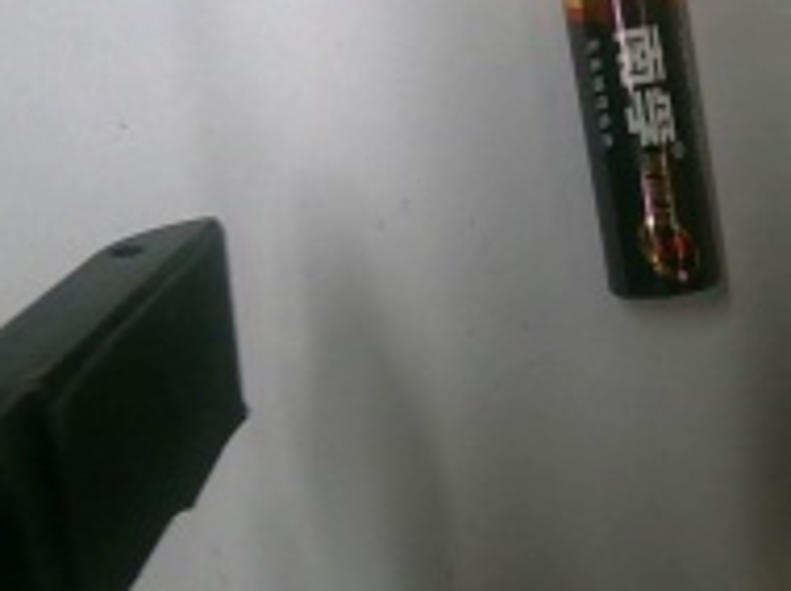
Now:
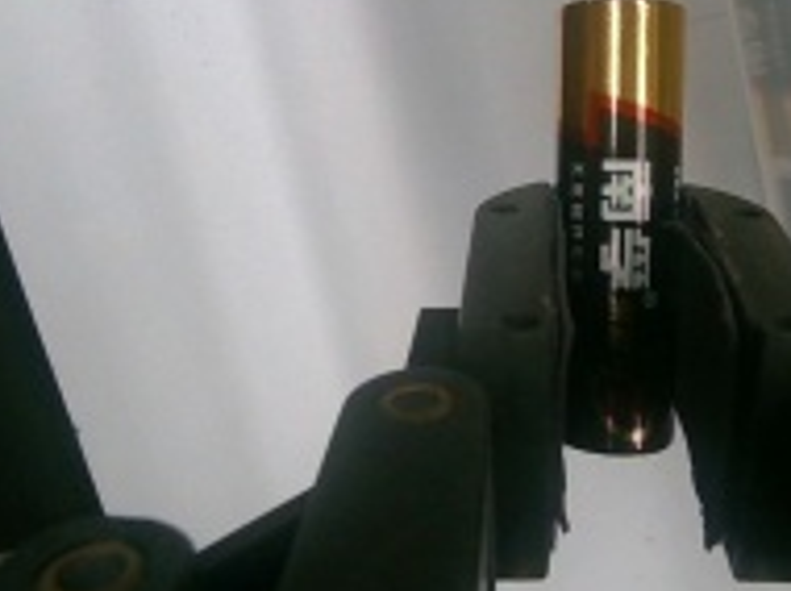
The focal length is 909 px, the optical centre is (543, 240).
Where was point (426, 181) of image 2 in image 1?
out of view
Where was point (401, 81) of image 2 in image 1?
out of view
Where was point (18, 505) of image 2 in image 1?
out of view
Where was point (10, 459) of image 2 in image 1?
out of view
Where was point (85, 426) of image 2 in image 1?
out of view
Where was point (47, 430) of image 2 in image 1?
out of view
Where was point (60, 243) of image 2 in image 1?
out of view
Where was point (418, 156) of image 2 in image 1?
out of view
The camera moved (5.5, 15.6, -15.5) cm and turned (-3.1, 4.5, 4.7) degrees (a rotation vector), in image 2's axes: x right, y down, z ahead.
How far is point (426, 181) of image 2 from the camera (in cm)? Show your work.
Match in image 1: out of view, so can't triangulate
Depth by eye ~ 29.9 cm
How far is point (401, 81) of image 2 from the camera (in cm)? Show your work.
Match in image 1: out of view, so can't triangulate
Depth by eye ~ 29.4 cm
